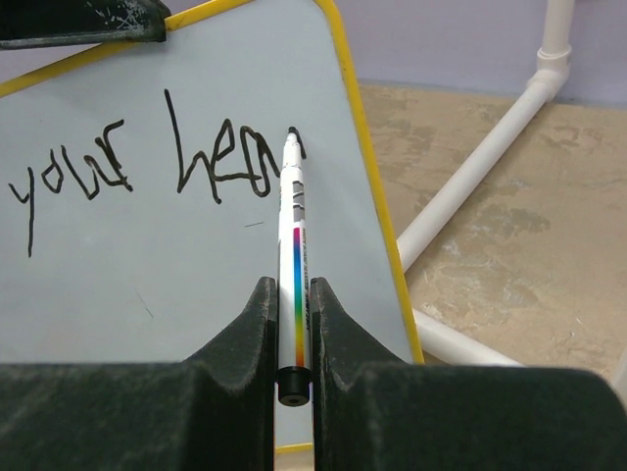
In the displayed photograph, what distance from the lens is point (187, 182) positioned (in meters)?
0.230

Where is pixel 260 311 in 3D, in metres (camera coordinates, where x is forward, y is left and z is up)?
(0.108, 0.014, -0.019)

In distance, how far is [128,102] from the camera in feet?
0.707

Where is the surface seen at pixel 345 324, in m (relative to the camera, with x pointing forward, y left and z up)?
(0.100, -0.007, -0.021)

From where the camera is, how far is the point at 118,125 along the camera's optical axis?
221mm

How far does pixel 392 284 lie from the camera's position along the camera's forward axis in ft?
0.799

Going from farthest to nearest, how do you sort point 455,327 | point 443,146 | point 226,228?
point 443,146, point 455,327, point 226,228

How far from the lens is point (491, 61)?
547mm

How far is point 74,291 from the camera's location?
262 mm

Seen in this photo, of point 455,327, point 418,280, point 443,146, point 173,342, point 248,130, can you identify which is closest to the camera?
point 248,130

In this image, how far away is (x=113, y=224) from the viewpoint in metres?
0.242

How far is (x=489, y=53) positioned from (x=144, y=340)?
1.706 ft

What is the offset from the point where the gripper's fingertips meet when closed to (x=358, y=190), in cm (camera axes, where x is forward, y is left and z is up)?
(7.7, -3.0, 5.1)

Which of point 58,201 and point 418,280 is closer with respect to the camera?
point 58,201

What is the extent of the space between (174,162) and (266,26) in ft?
0.274

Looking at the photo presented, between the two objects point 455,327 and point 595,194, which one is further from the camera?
point 595,194

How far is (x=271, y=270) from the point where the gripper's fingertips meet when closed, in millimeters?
100

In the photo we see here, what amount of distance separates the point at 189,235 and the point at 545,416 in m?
0.228

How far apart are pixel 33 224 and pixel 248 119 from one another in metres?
0.147

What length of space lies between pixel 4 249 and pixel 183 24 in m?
0.178

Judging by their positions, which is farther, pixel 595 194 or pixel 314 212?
pixel 595 194

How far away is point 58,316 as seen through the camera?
0.270 metres

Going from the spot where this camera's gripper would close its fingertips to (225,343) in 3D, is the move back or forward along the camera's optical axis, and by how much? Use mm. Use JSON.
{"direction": "back", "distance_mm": 60}

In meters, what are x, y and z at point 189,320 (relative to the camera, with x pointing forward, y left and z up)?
(0.264, 0.078, -0.053)

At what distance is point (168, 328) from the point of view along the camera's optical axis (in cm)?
26.7

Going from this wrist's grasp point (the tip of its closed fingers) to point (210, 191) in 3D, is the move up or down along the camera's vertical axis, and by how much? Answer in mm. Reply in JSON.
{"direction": "up", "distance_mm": 52}

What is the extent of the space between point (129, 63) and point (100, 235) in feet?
0.325
